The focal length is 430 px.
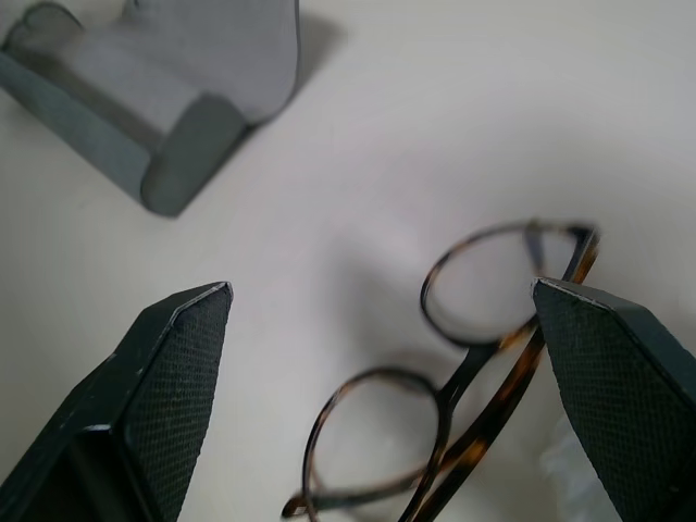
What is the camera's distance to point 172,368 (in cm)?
6.8

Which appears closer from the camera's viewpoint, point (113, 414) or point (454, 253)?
point (113, 414)

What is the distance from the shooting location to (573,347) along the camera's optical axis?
0.275 ft

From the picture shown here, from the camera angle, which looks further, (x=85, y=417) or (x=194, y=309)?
(x=194, y=309)

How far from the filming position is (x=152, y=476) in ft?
0.200

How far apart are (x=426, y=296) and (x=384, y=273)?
1.9 centimetres

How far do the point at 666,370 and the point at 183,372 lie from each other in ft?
0.245

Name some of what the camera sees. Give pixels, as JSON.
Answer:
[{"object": "glasses", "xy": [456, 382]}]

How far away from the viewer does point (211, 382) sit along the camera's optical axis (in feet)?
0.283

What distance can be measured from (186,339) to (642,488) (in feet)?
0.252

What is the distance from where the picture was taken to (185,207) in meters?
0.208

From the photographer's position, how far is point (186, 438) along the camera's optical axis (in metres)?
0.072

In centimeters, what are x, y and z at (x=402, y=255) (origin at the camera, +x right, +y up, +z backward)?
(2.4, 0.2, -16.9)

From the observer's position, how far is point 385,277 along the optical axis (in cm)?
16.7

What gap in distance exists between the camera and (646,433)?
6.4 cm

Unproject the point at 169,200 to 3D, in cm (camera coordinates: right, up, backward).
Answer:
(-7.9, 2.7, -19.5)

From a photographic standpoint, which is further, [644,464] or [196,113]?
[196,113]
